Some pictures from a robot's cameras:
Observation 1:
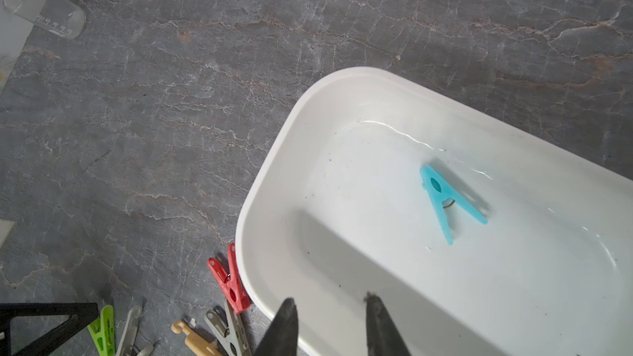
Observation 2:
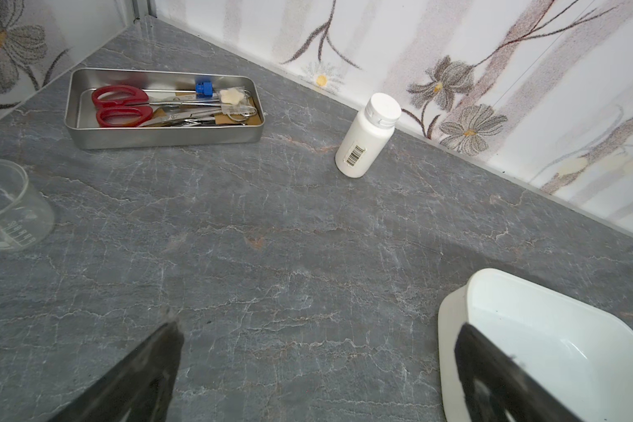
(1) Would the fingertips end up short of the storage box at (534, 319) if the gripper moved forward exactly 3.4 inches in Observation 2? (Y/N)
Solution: Y.
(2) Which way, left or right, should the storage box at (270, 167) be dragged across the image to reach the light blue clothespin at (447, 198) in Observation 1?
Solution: Right.
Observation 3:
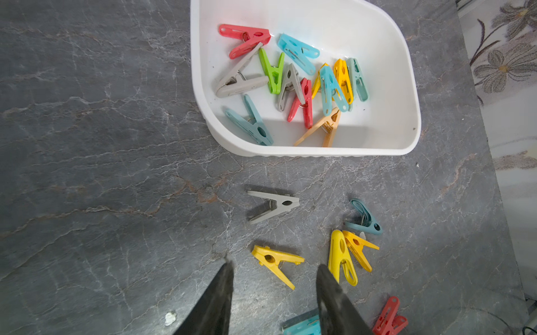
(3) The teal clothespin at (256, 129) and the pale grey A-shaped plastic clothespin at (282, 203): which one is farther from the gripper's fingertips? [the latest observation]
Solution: The teal clothespin.
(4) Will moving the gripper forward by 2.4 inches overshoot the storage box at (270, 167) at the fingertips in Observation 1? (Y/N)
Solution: N.
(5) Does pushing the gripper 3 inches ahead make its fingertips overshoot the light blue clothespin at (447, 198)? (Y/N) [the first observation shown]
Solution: N.
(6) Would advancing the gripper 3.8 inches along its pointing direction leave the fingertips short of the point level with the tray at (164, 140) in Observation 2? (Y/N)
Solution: Y.
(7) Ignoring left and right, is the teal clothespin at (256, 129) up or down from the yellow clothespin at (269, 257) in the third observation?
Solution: Up.
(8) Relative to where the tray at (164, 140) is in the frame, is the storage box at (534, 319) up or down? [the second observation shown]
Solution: Down.
